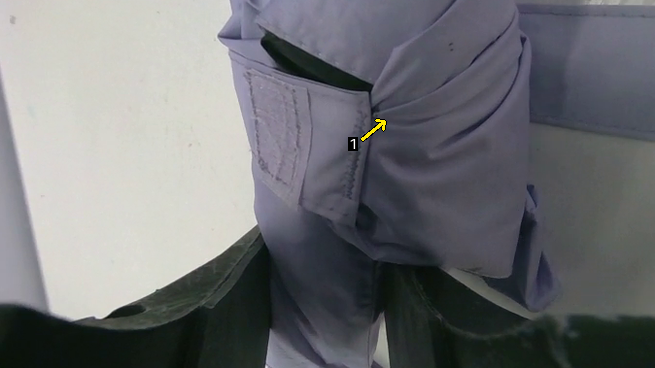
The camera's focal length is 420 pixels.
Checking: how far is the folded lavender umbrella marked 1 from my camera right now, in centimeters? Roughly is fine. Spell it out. Ten centimetres
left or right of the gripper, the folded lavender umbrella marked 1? Right
